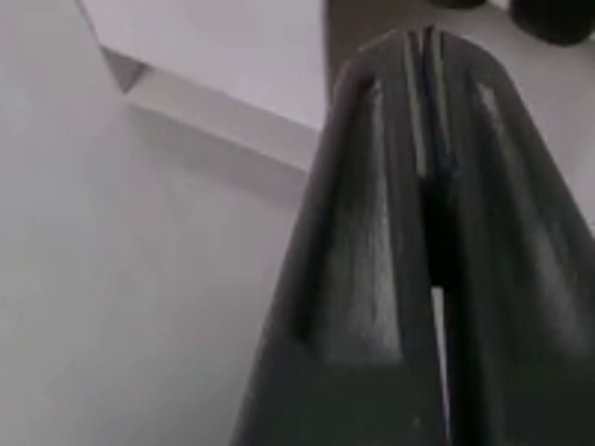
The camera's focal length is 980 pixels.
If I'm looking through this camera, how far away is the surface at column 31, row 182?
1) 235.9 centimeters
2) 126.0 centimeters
2)
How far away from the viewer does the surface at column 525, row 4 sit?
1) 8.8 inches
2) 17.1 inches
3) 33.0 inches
3)
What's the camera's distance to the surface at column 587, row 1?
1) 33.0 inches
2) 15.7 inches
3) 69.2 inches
1)
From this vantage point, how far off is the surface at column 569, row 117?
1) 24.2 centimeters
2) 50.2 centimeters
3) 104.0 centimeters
3)
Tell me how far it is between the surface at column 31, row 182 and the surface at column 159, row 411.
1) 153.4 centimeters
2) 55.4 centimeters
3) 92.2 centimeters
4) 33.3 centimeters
4)
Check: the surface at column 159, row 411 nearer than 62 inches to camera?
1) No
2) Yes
2)
